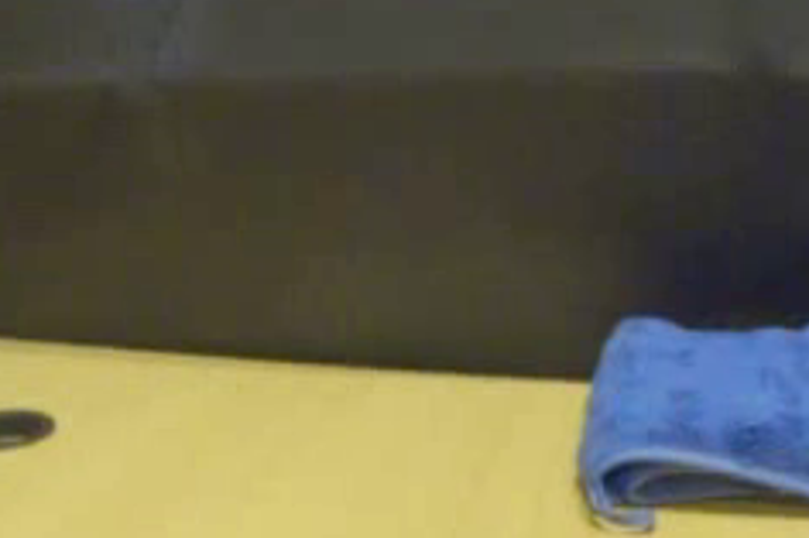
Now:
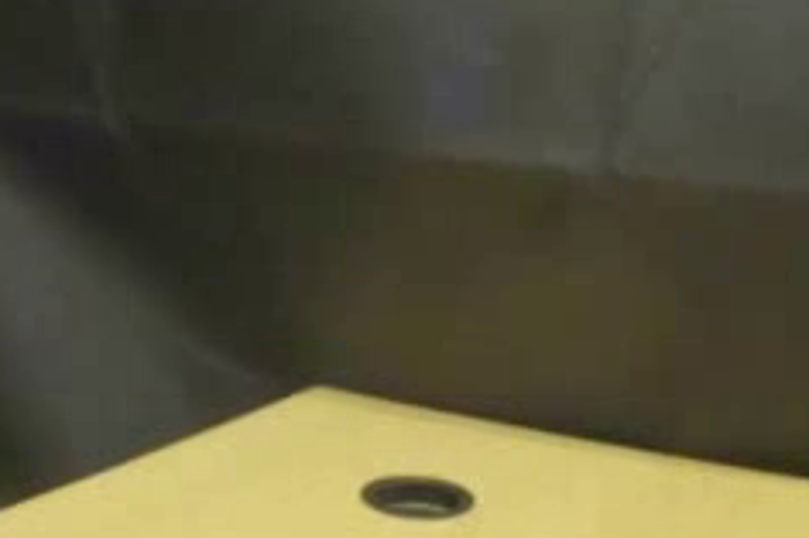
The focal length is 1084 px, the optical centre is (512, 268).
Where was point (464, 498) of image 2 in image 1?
[46, 427]
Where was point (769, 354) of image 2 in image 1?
[349, 251]
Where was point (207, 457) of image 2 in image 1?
out of view
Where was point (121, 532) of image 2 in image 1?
out of view
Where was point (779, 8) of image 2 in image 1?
out of view
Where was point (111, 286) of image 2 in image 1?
out of view
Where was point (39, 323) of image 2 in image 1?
out of view
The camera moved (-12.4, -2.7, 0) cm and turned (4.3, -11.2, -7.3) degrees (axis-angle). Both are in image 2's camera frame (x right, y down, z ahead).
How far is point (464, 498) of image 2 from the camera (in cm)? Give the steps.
In image 1: (46, 427)
Lens distortion: too large to triangulate
Estimated depth ≈ 57.0 cm
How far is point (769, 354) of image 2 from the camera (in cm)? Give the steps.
In image 1: (349, 251)
Lens distortion: too large to triangulate
Estimated depth ≈ 62.4 cm
